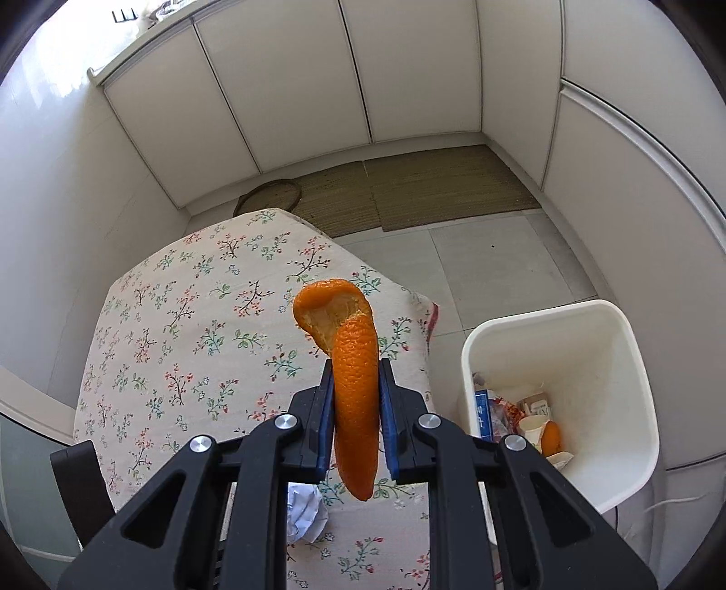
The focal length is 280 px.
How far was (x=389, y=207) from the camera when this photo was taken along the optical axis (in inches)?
30.60

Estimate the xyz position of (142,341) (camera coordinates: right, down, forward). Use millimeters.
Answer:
(-334, 65, 337)

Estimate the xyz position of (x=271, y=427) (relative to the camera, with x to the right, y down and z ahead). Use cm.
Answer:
(-2.5, 3.7, 7.4)

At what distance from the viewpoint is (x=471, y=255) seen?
635 mm

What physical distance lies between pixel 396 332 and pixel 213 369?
0.217 meters

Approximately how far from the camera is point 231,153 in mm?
804

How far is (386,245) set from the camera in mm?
704

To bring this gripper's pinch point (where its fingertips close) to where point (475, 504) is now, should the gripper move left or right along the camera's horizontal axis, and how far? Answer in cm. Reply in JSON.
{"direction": "right", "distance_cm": 2.5}

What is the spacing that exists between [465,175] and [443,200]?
0.158m

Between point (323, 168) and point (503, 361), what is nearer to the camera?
point (503, 361)

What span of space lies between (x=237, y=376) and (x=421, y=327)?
0.708 ft

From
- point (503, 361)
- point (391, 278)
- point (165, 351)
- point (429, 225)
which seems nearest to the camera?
point (503, 361)

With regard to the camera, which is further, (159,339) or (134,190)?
(134,190)

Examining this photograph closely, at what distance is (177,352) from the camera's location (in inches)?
12.63

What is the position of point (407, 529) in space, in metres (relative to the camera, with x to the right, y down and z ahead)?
(0.041, 0.192, 0.173)

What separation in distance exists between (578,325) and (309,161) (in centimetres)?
94.5

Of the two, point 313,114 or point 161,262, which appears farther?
point 313,114

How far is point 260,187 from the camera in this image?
37.97 inches

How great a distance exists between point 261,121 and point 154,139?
40.6 cm

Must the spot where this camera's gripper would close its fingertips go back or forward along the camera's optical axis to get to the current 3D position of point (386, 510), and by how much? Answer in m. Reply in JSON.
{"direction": "forward", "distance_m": 0.057}

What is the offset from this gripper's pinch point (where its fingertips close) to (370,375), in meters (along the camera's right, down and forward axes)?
(0.003, -0.009, -0.028)

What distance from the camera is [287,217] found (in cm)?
41.6

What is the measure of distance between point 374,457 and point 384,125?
0.954 meters

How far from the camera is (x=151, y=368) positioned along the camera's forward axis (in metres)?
0.314

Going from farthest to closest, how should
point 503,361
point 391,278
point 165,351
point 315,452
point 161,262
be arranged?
point 391,278
point 161,262
point 165,351
point 503,361
point 315,452

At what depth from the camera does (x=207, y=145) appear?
0.753 meters

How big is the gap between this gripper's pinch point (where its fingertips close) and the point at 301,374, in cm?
16.0
